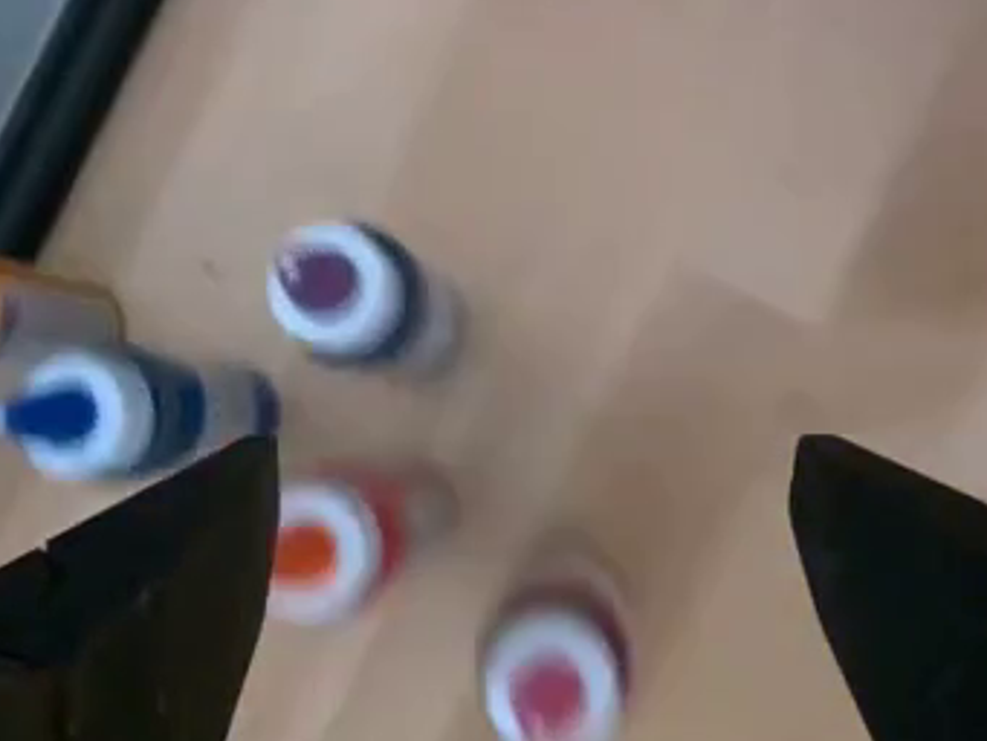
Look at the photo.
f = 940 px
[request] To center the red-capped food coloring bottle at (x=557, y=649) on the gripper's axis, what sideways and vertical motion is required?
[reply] right 9 mm and down 73 mm
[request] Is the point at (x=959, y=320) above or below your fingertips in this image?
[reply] above
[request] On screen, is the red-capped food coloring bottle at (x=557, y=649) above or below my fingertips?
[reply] below
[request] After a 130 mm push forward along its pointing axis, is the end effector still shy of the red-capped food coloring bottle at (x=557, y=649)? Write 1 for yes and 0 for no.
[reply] 0
